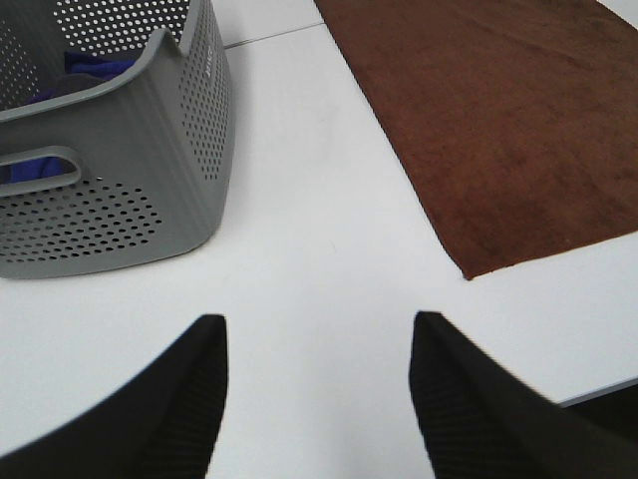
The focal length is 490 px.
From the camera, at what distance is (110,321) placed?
0.426 metres

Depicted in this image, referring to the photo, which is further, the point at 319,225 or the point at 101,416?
the point at 319,225

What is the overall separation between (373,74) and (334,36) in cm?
10.6

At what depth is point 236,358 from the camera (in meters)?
0.387

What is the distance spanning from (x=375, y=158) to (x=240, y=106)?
192 mm

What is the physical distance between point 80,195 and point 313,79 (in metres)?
0.335

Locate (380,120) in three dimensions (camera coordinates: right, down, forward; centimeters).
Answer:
(7.0, -10.8, 54.6)

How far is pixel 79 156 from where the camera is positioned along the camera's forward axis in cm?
34.6

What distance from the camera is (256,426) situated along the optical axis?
35.2 cm

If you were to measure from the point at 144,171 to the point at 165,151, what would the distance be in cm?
2.2

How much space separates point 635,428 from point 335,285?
0.231 metres

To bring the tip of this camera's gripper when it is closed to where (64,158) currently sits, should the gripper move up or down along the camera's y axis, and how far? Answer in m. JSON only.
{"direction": "up", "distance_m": 0.073}

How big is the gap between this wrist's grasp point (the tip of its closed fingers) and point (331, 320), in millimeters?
282

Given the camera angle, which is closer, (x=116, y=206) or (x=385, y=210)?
(x=116, y=206)

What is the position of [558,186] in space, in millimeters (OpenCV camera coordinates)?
(221, -29, 453)

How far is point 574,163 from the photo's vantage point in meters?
0.468

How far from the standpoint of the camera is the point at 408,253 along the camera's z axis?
429 millimetres

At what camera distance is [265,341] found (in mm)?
393

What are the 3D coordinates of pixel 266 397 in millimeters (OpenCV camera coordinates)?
(-37, 133, 365)

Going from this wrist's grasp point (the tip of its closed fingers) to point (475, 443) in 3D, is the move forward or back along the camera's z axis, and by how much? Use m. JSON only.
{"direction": "back", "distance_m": 0.040}

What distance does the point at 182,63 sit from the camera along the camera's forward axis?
0.401m

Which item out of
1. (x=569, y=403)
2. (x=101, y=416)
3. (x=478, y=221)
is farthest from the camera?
(x=478, y=221)

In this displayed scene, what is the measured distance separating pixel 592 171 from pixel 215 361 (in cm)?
45.4

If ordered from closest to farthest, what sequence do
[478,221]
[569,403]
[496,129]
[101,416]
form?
[101,416] → [569,403] → [478,221] → [496,129]

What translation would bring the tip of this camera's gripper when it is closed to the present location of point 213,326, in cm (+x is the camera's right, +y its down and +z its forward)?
(-2.2, -0.8, -1.5)

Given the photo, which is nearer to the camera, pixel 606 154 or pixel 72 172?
pixel 72 172

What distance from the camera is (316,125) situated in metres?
0.558
